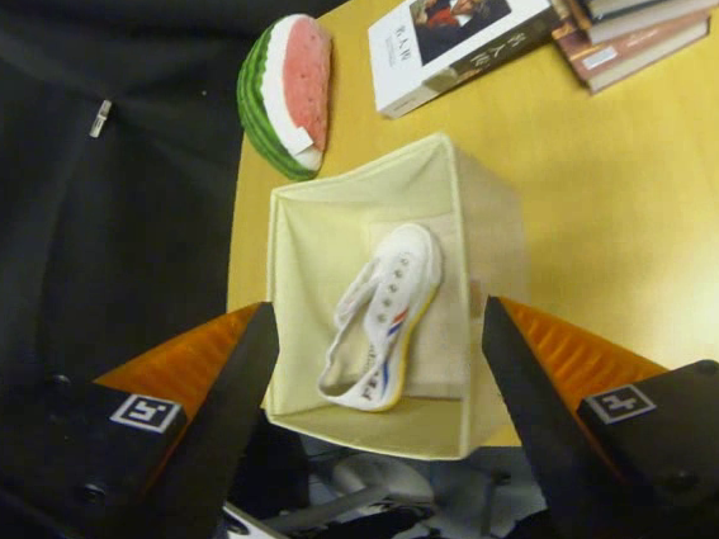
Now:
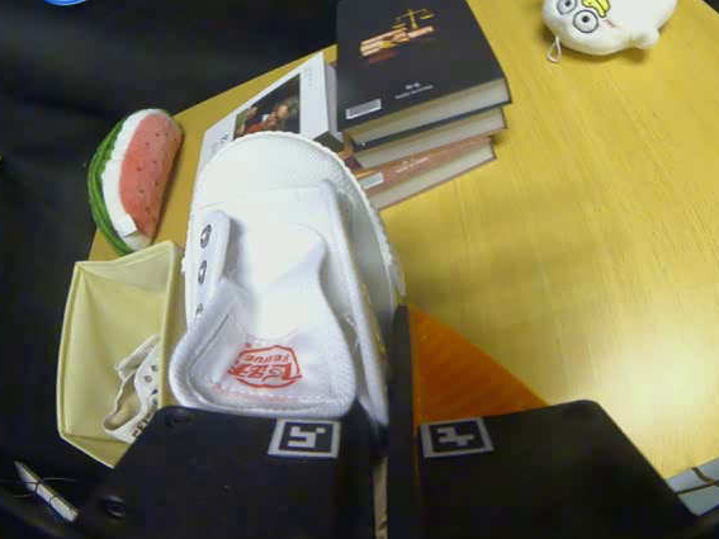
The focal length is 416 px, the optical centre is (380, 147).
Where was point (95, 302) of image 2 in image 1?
[296, 233]
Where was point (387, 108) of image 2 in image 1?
out of view
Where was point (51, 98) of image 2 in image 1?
[164, 29]
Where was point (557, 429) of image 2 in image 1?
on the gripper
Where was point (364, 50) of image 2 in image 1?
out of view
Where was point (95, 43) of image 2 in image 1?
out of view
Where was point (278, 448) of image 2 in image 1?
on the gripper
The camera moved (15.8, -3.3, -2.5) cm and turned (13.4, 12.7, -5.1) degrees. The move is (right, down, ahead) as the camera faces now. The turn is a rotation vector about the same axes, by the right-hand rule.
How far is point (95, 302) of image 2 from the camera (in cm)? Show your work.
In image 1: (296, 233)
Lens distortion: too large to triangulate
Depth by eye ≈ 37.3 cm
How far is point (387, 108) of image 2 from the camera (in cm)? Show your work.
In image 1: out of view, so can't triangulate
Depth by eye ≈ 39.8 cm
